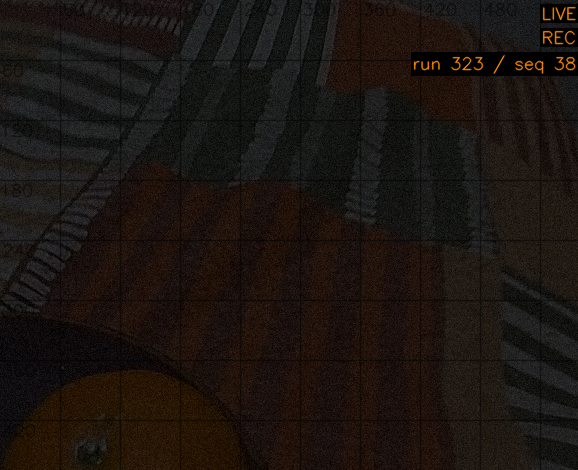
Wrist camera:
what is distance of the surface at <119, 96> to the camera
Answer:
Around 32.3 centimetres.
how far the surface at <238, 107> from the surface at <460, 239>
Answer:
Around 14.8 centimetres.
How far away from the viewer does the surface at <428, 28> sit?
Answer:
Around 45.8 centimetres.
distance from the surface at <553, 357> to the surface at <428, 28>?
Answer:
Around 31.8 centimetres.
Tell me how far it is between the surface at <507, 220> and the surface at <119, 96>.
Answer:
Around 24.6 centimetres.
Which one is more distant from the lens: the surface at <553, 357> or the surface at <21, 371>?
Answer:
The surface at <553, 357>.
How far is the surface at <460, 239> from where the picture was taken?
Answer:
Around 28.5 centimetres.
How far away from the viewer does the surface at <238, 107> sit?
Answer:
Around 32.5 centimetres.
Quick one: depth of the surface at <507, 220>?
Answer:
Around 31.3 centimetres.
